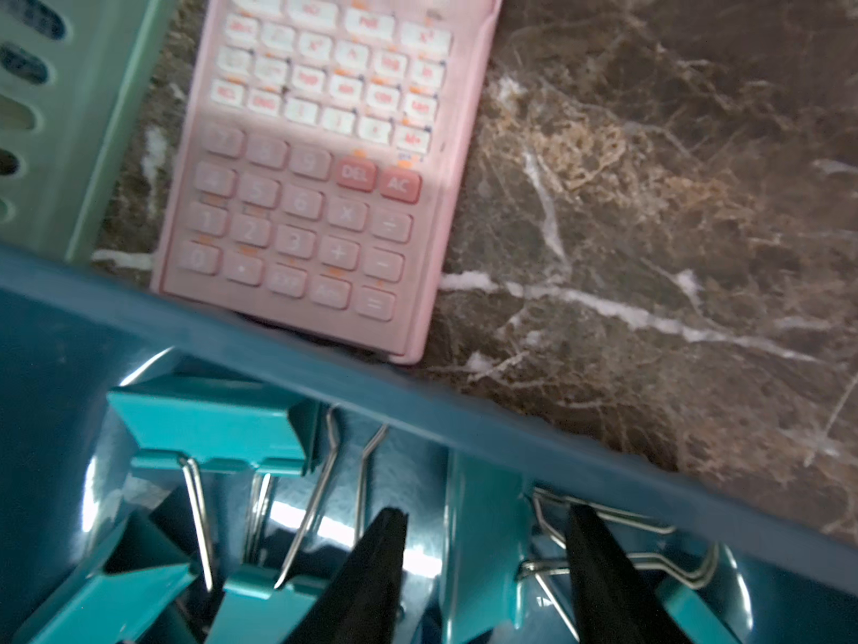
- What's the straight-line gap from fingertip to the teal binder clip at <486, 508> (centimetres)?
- About 1.1 cm.
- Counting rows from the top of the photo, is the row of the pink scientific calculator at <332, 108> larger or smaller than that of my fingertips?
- Smaller.
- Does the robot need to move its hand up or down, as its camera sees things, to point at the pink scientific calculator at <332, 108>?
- Up.
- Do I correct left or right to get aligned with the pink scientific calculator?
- Left.
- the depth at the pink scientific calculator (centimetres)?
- About 10.1 cm.
